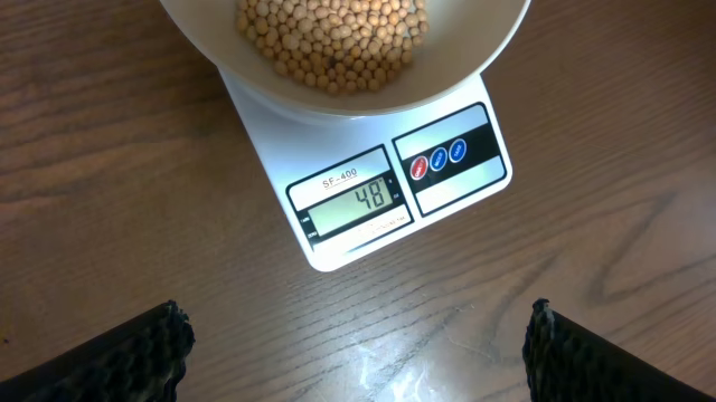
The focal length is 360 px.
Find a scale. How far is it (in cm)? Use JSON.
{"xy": [374, 174], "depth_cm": 23.2}
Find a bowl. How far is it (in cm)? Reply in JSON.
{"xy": [473, 24], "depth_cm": 18.3}
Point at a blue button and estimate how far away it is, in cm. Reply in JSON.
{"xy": [459, 149], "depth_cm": 24.0}
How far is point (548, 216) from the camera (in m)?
0.271
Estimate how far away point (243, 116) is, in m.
0.217
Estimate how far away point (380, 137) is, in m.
0.230
